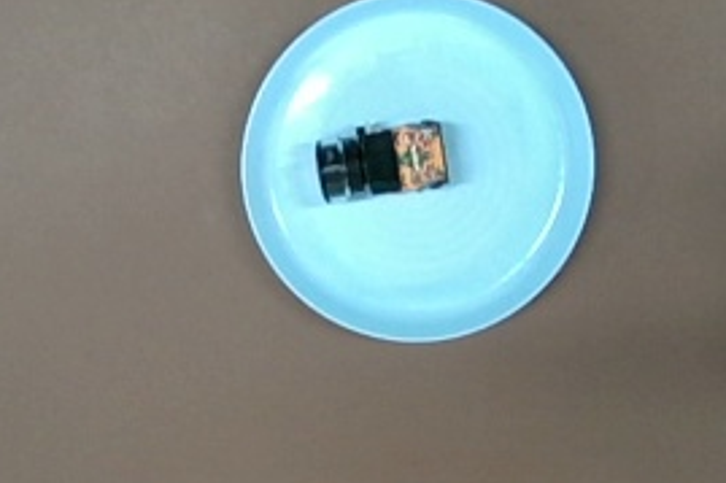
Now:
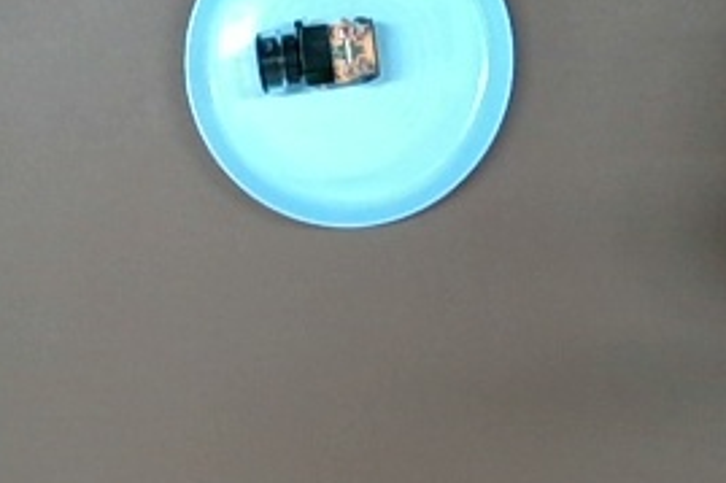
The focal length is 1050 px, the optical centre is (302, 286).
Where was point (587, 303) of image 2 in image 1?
[682, 414]
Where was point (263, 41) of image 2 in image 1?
[323, 150]
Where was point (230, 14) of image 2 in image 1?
[288, 119]
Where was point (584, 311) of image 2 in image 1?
[679, 422]
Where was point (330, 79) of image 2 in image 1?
[396, 187]
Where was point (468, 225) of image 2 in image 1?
[549, 333]
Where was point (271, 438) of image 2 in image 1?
out of view
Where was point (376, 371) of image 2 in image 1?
out of view
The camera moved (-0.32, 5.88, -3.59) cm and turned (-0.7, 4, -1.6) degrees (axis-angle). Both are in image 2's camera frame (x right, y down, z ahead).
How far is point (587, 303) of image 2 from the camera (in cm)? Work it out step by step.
Match in image 1: (682, 414)
Lens distortion: small
Corrected for the turn = (682, 414) rotated by (0.7, -4, 1.6) degrees = (597, 408)
Disparity in y = 408 - 303 = 105 px
Pixels from centre = 408 - 286 = 122 px
Depth = (focal length × move down - pixels from centre × move ahead) / disparity = (1050 × 5.88 - 122 × (-3.59)) / 105 = (6174 - (-437.98)) / 105 = 6611.98 / 105 = 63.0 cm
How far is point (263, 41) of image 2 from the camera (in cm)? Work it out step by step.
Match in image 1: (323, 150)
Lens distortion: small
Corrected for the turn = (323, 150) rotated by (0.7, -4, 1.6) degrees = (254, 136)
Disparity in y = 136 - 41 = 95 px
Pixels from centre = 136 - 286 = -150 px
Depth = (focal length × move down - pixels from centre × move ahead) / disparity = (1050 × 5.88 - (-150) × (-3.59)) / 95 = (6174 - 538.5) / 95 = 5635.5 / 95 = 59.3 cm
